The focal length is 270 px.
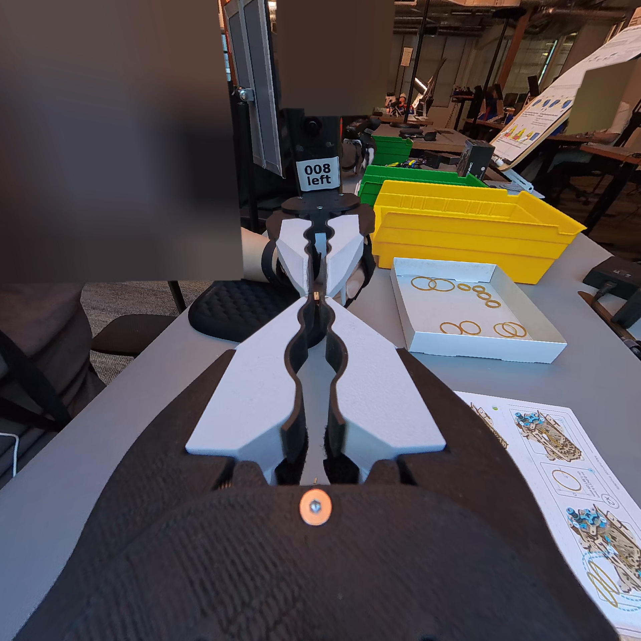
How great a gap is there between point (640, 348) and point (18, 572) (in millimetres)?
637

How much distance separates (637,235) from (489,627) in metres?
4.16

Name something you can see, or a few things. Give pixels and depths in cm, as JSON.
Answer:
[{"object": "yellow bin", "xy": [468, 239], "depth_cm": 42.1}, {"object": "grey worktop", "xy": [485, 374], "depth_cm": 30.2}]

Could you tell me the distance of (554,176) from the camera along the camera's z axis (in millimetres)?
3246

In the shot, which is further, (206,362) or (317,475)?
(206,362)

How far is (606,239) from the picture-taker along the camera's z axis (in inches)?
99.87

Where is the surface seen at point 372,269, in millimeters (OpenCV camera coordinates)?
(50, -48, 257)

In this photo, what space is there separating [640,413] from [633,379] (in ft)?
0.18

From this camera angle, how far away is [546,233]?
1.290ft

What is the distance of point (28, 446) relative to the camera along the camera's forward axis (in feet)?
0.76

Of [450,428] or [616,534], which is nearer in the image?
[450,428]

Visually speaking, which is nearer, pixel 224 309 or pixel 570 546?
pixel 570 546

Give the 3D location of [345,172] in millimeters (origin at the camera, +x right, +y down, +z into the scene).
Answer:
(101, -605, 1096)

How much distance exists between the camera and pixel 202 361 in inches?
11.87

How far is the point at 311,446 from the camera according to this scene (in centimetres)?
23.4

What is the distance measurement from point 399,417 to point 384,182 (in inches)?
23.55

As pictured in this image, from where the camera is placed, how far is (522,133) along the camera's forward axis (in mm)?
922

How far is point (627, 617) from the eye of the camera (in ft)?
0.52
